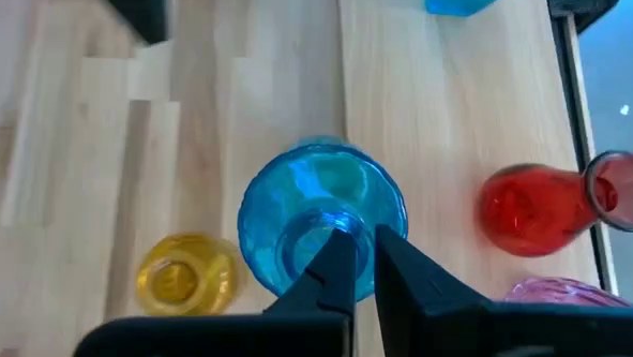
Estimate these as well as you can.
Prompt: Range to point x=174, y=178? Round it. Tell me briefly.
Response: Approximately 31 centimeters.

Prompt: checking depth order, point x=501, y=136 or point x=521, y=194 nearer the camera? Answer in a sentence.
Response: Point x=521, y=194 is the nearer one.

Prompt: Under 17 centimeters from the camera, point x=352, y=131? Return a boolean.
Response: False

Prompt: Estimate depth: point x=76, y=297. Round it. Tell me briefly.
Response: Depth: 28 centimeters.

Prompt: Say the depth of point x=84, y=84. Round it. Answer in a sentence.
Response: The depth is 32 centimeters.

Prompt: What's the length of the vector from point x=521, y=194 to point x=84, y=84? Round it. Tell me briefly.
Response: Estimated: 37 centimeters.

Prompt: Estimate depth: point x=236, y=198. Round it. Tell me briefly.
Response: 31 centimeters.

